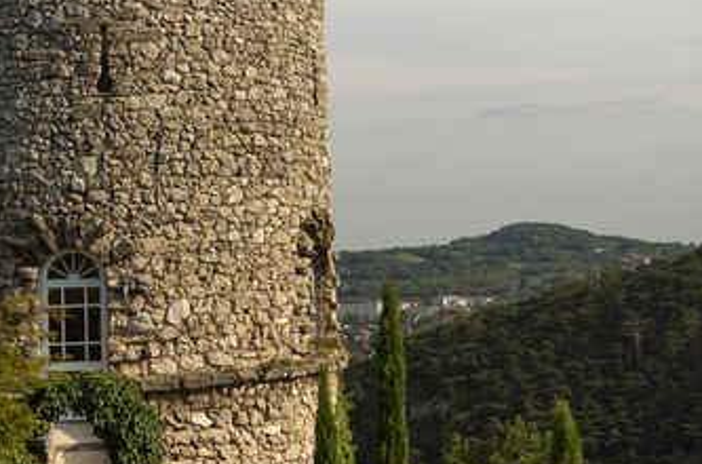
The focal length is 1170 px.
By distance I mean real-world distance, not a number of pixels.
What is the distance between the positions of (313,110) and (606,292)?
103 ft

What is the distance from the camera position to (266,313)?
16.0 meters

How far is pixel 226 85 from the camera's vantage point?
1579 centimetres

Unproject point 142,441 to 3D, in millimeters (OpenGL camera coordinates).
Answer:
(-2598, -2607, -14598)

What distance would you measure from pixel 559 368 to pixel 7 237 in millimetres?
29110

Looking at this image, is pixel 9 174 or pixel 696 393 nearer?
pixel 9 174

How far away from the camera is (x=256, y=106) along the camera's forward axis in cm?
1605

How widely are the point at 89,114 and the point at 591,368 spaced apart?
28.6 metres

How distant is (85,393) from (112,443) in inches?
28.5

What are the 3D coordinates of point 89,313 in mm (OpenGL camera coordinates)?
(-3424, -1062, -15300)

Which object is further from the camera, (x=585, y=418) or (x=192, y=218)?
(x=585, y=418)

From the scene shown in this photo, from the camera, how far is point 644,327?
41.9 m

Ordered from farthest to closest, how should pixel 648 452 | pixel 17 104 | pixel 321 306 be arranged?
1. pixel 648 452
2. pixel 321 306
3. pixel 17 104

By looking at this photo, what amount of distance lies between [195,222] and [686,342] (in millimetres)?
27638

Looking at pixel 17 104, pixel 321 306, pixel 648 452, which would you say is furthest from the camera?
pixel 648 452

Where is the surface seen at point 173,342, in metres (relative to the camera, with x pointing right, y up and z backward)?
(-2.30, -1.43, -15.19)

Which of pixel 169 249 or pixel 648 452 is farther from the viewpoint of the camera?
pixel 648 452

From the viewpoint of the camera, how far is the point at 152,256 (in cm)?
1515

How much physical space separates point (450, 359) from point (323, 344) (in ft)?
86.6

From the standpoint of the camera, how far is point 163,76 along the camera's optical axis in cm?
1532

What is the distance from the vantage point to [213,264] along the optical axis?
15.5 metres

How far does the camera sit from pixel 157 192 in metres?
15.2

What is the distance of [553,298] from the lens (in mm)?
48131
